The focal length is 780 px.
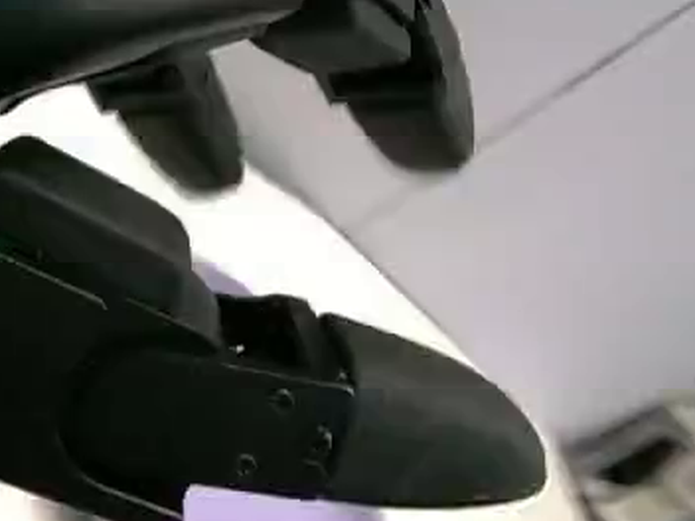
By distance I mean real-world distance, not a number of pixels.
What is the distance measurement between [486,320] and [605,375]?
0.127 metres

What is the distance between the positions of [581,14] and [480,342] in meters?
0.303

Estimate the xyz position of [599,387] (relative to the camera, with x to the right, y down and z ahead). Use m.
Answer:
(0.231, 0.117, 0.732)

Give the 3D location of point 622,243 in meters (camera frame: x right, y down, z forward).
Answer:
(0.226, -0.015, 0.647)

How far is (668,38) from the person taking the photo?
54.8cm

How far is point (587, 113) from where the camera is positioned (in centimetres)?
58.4

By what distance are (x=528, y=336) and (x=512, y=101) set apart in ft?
0.745

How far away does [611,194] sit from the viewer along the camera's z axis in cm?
62.1

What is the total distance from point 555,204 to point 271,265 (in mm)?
250

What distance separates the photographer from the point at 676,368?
2.345 ft

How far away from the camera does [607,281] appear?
670 mm

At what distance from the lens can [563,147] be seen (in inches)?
23.67

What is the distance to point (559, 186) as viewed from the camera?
0.620 m

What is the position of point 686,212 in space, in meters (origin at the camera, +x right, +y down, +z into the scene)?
(0.271, -0.040, 0.627)

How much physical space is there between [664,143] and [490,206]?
5.51 inches

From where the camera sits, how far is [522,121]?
590 millimetres

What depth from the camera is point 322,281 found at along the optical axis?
1.869ft
